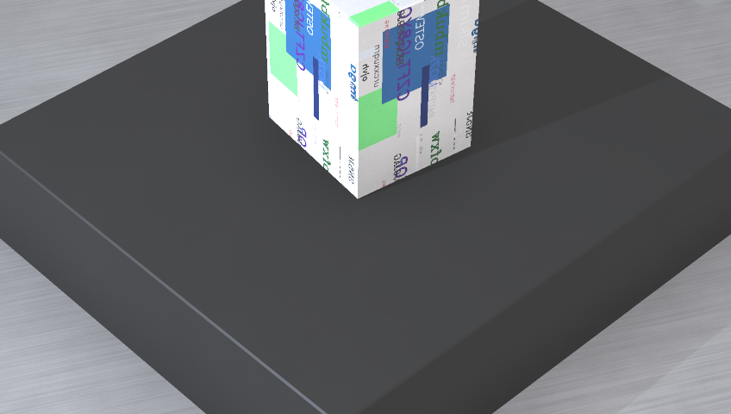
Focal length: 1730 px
The photo places the spot at pixel 277,248 at a depth of seven hundred four millimetres.
The spot at pixel 453,379 sits six hundred seventy-seven millimetres from the camera.
The distance between the lens and the spot at pixel 354,300 is six hundred eighty-two millimetres.
Along the camera's viewing axis, the spot at pixel 634,34 is nine hundred nineteen millimetres out.
The z-distance from the camera to the spot at pixel 480,367 is six hundred eighty-nine millimetres.
